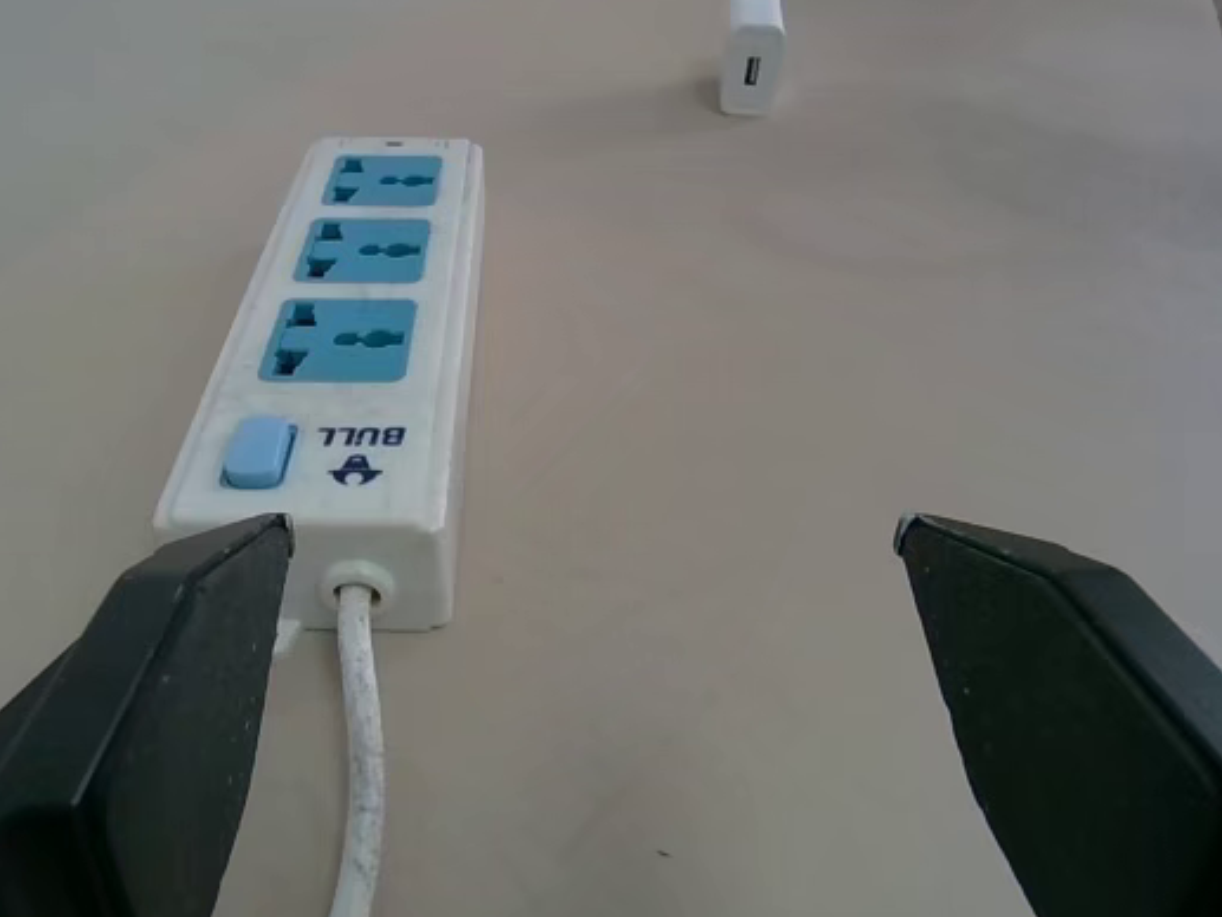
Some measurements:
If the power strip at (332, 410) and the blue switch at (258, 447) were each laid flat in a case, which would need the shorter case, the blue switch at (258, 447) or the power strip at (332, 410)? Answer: The blue switch
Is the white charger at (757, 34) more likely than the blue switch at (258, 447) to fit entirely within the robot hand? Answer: No
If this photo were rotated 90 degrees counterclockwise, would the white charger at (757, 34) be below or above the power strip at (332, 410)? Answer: Above
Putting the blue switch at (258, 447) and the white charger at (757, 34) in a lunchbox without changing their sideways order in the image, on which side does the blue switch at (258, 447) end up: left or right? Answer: Left
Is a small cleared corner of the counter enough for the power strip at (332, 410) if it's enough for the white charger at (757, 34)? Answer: No
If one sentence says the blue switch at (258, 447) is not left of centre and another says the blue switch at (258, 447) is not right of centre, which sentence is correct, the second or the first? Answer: The second
